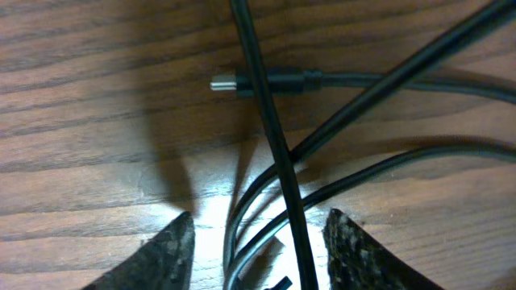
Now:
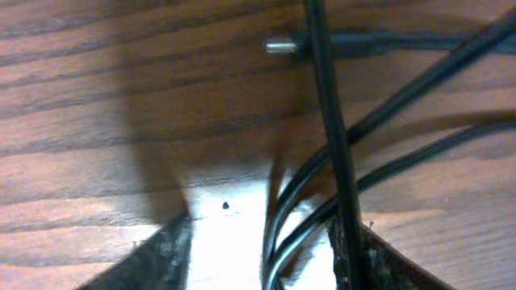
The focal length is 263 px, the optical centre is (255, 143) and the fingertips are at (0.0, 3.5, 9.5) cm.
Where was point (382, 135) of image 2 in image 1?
[327, 157]
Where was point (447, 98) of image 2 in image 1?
[384, 125]
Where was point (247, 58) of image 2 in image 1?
[200, 91]
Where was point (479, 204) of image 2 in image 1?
[422, 219]
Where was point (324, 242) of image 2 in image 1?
[280, 253]
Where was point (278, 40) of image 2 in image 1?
[222, 78]
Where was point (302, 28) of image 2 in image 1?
[245, 66]
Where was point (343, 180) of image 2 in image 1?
[289, 194]
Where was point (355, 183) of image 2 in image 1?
[302, 197]
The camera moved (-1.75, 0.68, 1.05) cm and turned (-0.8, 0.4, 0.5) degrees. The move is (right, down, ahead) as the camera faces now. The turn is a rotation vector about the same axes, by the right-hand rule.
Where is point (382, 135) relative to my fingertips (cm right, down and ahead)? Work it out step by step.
Same point in image 1: (327, 157)
Lens distortion: small
Corrected for the turn = (327, 157) rotated by (0.8, -0.4, -0.5) degrees = (325, 153)
Disparity in x = 325 - 382 = -57 px
Pixels from centre = 325 - 255 = 70 px
Depth = (focal length * move right - pixels from centre * move ahead) / disparity = (263 * (-1.75) - 70 * 1.05) / (-57) = (-460.25 - 73.5) / (-57) = -533.75 / (-57) = 9.4 cm
Right of the camera = (x - centre x) * depth / focal length = (382 - 255) * 9.4 / 263 = 4.5 cm
Down from the camera = (y - centre y) * depth / focal length = (135 - 143) * 9.4 / 263 = -0.3 cm
From the fingertips = (right, down, depth) - fingertips = (4.5, -0.3, 9.4) - (0.0, 3.5, 9.5) = (4.5, -3.8, -0.1) cm
Would the fingertips close on that exact spot? no
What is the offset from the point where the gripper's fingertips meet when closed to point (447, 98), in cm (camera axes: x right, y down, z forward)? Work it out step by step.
Same point in image 1: (384, 125)
Lens distortion: small
Corrected for the turn = (384, 125) rotated by (0.8, -0.4, -0.5) degrees = (382, 120)
Disparity in x = 382 - 447 = -65 px
Pixels from centre = 382 - 255 = 127 px
Depth = (focal length * move right - pixels from centre * move ahead) / disparity = (263 * (-1.75) - 127 * 1.05) / (-65) = (-460.25 - 133.35) / (-65) = -593.6 / (-65) = 9.1 cm
Right of the camera = (x - centre x) * depth / focal length = (447 - 255) * 9.1 / 263 = 6.6 cm
Down from the camera = (y - centre y) * depth / focal length = (98 - 143) * 9.1 / 263 = -1.6 cm
From the fingertips = (right, down, depth) - fingertips = (6.6, -1.6, 9.1) - (0.0, 3.5, 9.5) = (6.6, -5.1, -0.4) cm
Would the fingertips close on that exact spot? no
